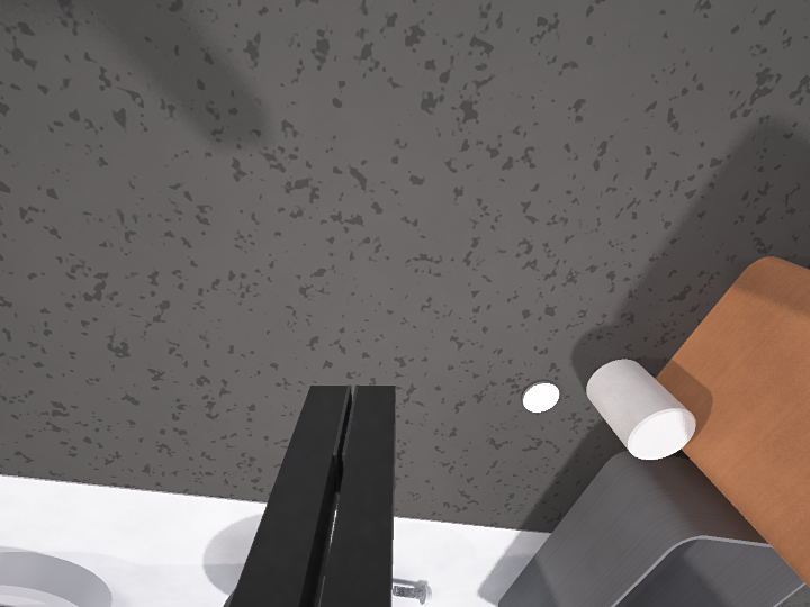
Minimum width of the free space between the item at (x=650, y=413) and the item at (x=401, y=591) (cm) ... 18.2
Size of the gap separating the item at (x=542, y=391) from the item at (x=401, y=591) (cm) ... 16.5
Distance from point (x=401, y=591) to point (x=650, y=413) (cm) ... 21.2
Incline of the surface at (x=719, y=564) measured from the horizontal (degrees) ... 90
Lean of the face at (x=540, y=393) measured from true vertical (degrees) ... 90
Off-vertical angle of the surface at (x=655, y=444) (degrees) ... 90
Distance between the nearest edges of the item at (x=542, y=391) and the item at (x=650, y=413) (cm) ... 1.5
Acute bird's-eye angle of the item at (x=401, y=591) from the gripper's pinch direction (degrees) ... 26
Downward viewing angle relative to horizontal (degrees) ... 62
